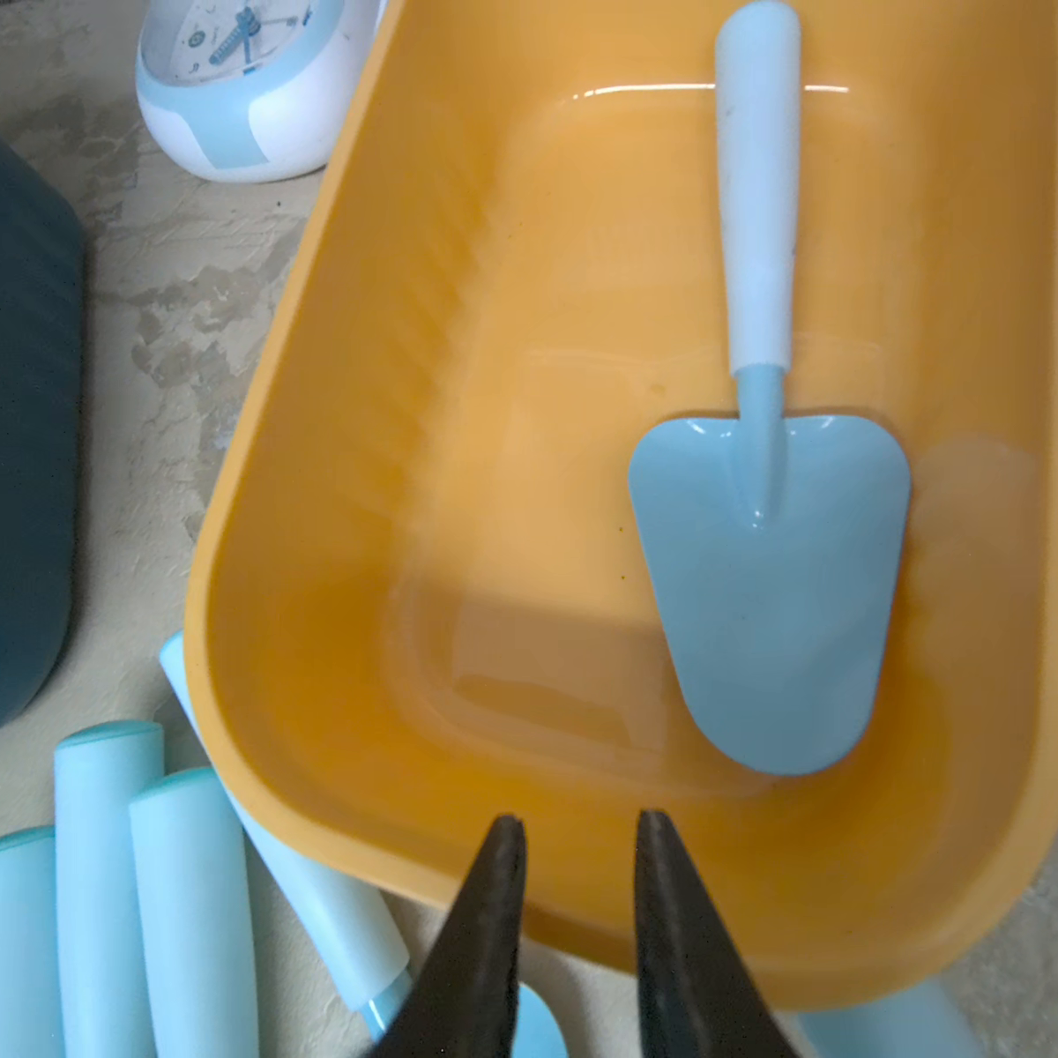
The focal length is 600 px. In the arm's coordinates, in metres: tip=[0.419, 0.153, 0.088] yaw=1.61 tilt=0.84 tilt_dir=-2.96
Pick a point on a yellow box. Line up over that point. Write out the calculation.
Yellow box: pixel (382, 459)
Where the gripper would land: (616, 831)
Error right in the image ~ -0.065 m
Error up in the image ~ 0.092 m
Image right, in the arm's axes = (cos(yaw), sin(yaw)) = (cos(1.61), sin(1.61)) = (-0.039, 0.999)
Image up, in the arm's axes = (-sin(yaw), cos(yaw)) = (-0.999, -0.039)
Move = error right * image right + error up * image up = -0.065 * (-0.039, 0.999) + 0.092 * (-0.999, -0.039) = (-0.089, -0.069) m
New position = tip + move = (0.419, 0.153) + (-0.089, -0.069) = (0.330, 0.084) m
Distance to move = sqrt((-0.089)**2 + (-0.069)**2) = 0.113 m
Lined up before moving (within 0.02 m)? 0.113 >= 0.02, so no
